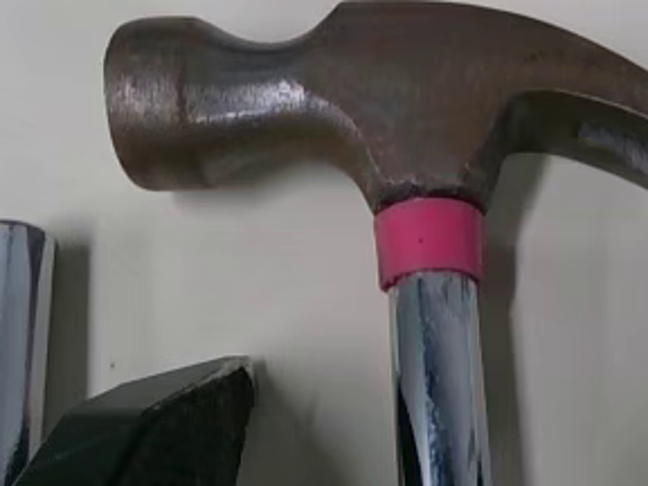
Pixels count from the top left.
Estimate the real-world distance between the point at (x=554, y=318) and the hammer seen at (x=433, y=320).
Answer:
21 mm
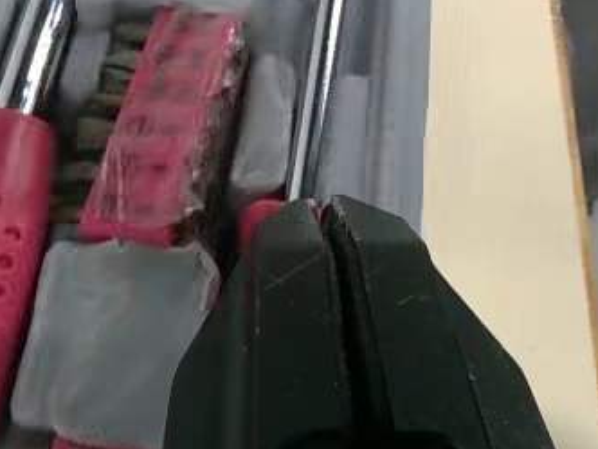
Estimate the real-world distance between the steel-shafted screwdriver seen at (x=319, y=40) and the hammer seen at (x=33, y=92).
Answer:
55 mm
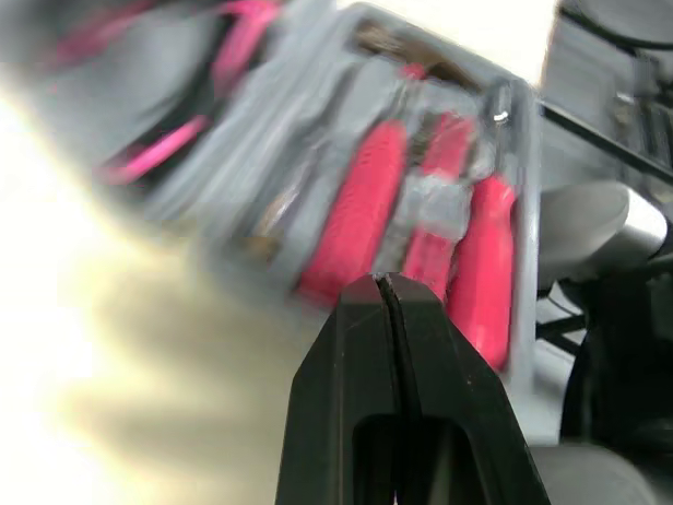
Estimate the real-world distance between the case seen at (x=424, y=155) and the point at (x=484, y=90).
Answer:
79 mm
